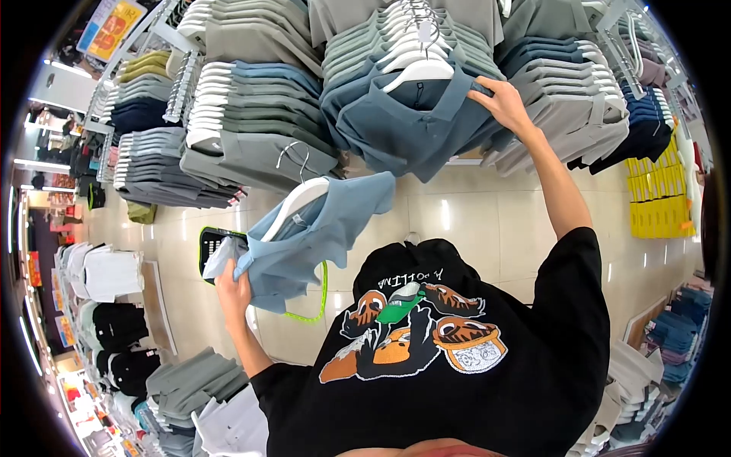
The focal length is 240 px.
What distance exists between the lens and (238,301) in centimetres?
38.2

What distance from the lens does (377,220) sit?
5.112 feet

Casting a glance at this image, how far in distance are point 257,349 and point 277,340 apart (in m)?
1.347

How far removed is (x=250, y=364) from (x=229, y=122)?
0.536 metres

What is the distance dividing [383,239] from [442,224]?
37.8 centimetres

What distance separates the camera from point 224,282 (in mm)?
367

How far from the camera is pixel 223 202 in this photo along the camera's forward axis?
111.6cm

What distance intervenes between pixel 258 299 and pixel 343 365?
275 millimetres

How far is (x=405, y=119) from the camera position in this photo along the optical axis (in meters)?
0.455

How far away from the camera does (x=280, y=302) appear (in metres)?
0.588

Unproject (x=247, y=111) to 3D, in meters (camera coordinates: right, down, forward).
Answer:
(-0.275, -0.278, 0.464)

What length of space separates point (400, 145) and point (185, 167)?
65.9 cm

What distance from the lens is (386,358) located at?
0.246 m

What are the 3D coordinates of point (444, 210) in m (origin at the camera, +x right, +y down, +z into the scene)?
(0.507, -0.112, 1.405)

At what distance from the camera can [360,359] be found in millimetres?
271

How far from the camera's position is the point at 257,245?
37.2cm

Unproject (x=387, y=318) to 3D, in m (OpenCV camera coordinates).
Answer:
(0.039, 0.142, 0.349)
